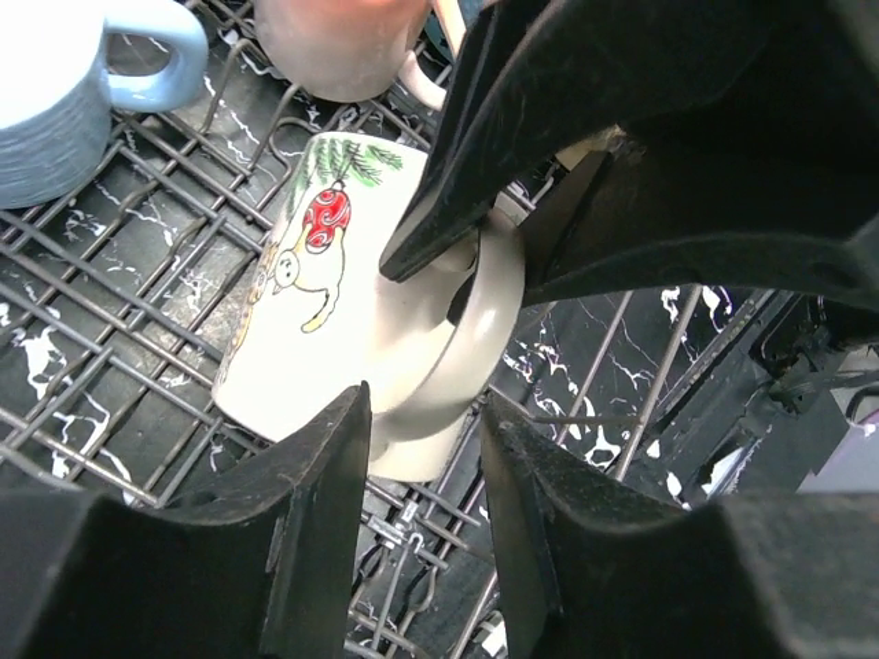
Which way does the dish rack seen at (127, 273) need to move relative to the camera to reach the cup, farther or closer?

Closer.

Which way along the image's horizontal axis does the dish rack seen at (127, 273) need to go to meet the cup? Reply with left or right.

Right.

